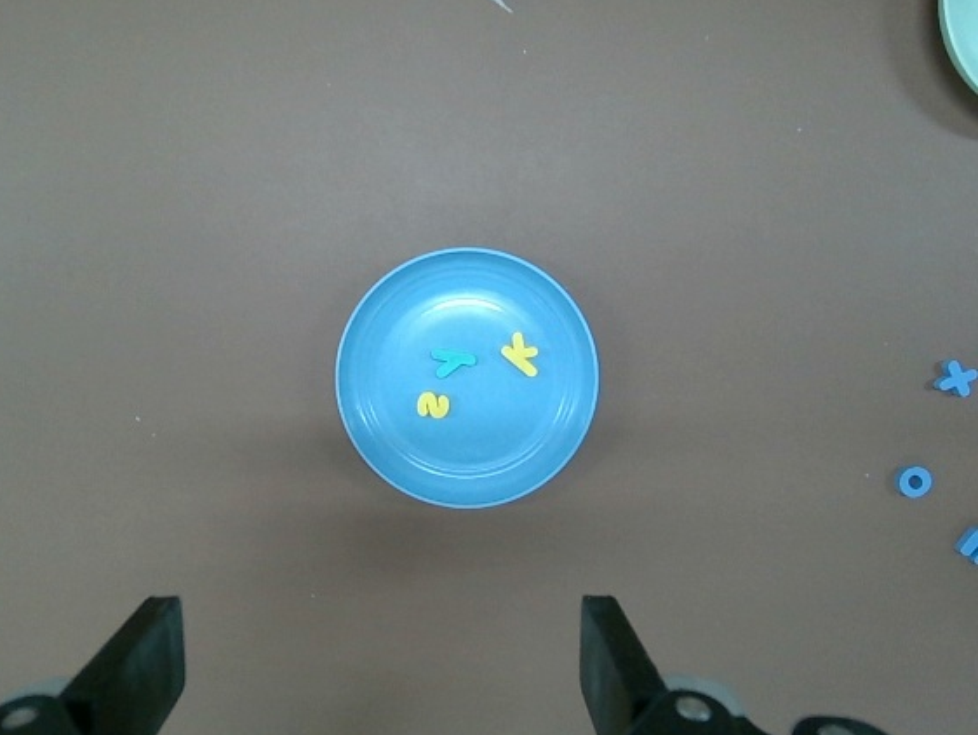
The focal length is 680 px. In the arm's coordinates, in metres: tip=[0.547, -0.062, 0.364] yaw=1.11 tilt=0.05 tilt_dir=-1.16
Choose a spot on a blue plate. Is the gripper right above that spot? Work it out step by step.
Blue plate: at (465, 361)
Where the gripper would land: (430, 375)
Offset right in the image ≈ 0.027 m
Offset up in the image ≈ 0.010 m
Image right, in the arm's axes = (cos(yaw), sin(yaw)) = (cos(1.11), sin(1.11)) = (0.445, 0.896)
Image up, in the arm's axes = (-sin(yaw), cos(yaw)) = (-0.896, 0.445)
Move = offset right * image right + offset up * image up = 0.027 * (0.445, 0.896) + 0.010 * (-0.896, 0.445) = (0.003, 0.029) m
Goal = tip + move = (0.547, -0.062) + (0.003, 0.029) = (0.550, -0.033) m
Length of the move = sqrt(0.003^2 + 0.029^2) = 0.029 m
Lined up (within 0.02 m)? 0.029 >= 0.02, so no
